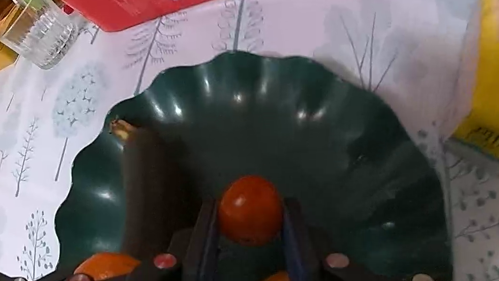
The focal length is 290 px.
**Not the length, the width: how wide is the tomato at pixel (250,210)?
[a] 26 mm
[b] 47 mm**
a

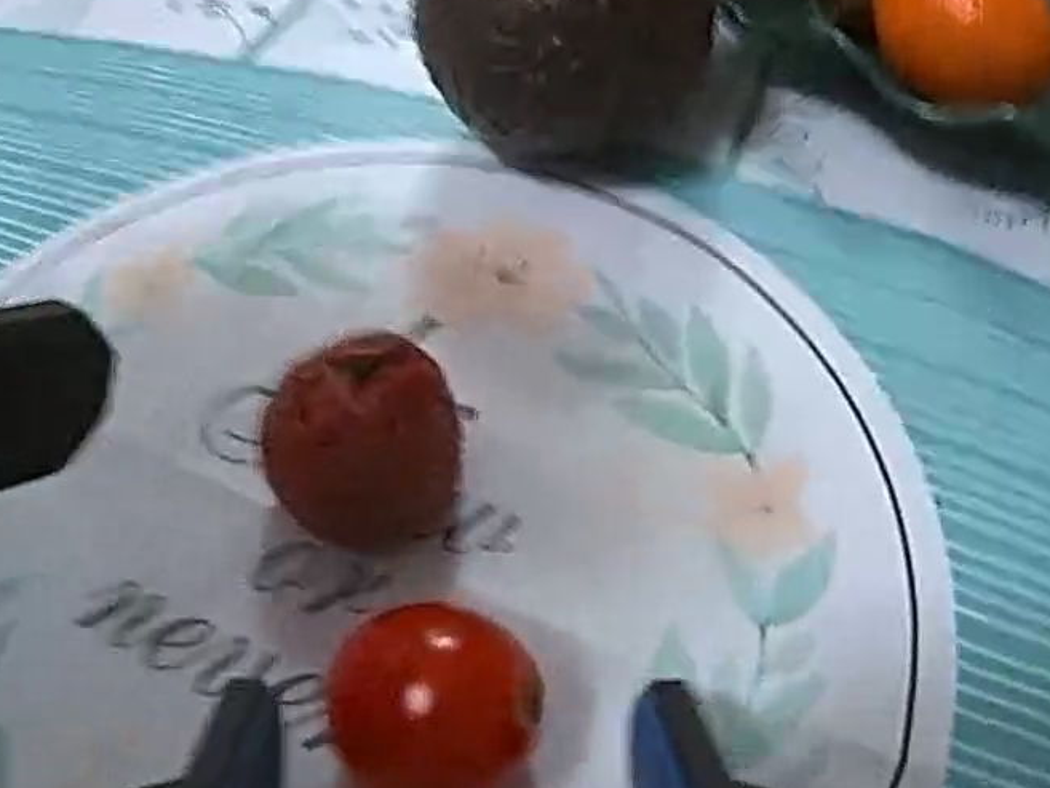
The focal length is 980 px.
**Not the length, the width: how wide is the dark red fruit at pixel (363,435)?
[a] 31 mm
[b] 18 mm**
a

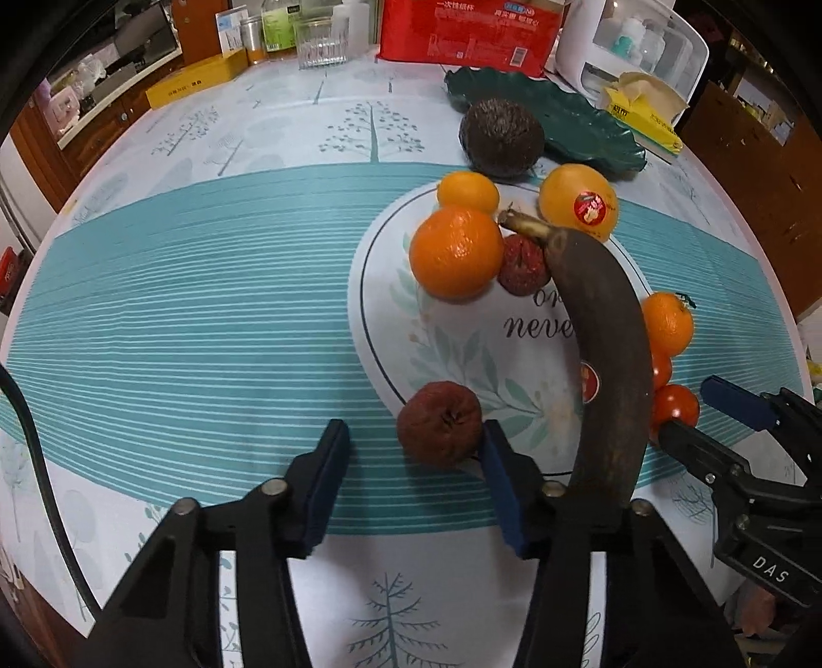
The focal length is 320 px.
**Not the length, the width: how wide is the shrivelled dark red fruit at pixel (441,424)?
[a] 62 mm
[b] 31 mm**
b

